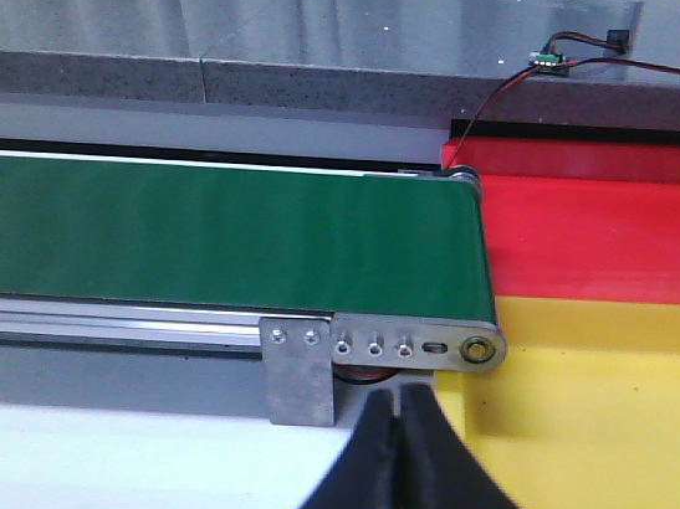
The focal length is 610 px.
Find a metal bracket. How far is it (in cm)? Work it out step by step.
Position in the image: (296, 344)
Edge pixels: (265, 373), (330, 369)
Size in the image = √((330 - 265)² + (373 - 369)²) = 65 px
Physical size ≈ 3.3 cm
Distance = focal length · physical size / size in the image = 610 · 3.3 / 65 = 31.0 cm
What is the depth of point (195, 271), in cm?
31.4
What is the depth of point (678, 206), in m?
0.525
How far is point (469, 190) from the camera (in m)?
0.392
